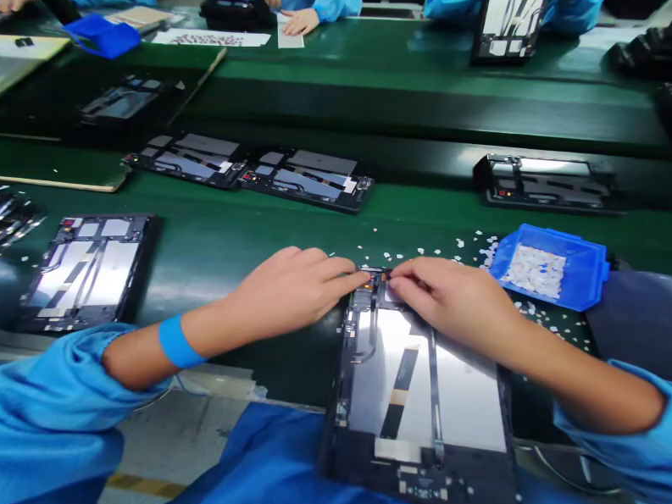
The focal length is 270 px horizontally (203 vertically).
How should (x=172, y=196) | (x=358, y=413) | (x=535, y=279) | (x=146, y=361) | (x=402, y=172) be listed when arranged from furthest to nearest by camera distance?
(x=402, y=172), (x=172, y=196), (x=535, y=279), (x=358, y=413), (x=146, y=361)

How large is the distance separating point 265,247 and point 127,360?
0.282 meters

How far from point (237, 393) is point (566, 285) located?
0.541 meters

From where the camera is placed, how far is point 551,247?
1.562 feet

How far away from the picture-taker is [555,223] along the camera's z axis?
0.509 metres

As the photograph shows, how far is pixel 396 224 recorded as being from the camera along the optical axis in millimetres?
499

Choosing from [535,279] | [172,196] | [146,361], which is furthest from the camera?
[172,196]

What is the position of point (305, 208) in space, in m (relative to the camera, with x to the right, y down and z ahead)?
(-0.059, -0.108, 0.498)

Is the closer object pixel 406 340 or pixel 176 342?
pixel 176 342

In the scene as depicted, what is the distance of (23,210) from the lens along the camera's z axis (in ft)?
1.579

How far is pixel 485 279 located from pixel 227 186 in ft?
1.551

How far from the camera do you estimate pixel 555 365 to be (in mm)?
226

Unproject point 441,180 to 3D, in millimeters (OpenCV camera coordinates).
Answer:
(219, -202, 569)

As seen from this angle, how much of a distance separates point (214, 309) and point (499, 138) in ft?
2.426

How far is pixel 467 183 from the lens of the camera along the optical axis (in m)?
0.573

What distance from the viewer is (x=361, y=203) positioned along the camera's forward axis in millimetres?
500

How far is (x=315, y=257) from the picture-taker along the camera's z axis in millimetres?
262

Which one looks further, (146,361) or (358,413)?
(358,413)

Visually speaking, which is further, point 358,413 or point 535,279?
point 535,279

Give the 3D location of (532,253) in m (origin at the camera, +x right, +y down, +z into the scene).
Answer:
(0.337, 0.002, 0.482)

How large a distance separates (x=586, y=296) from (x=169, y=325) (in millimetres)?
530

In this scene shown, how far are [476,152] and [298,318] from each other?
614 mm

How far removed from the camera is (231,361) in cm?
52.5
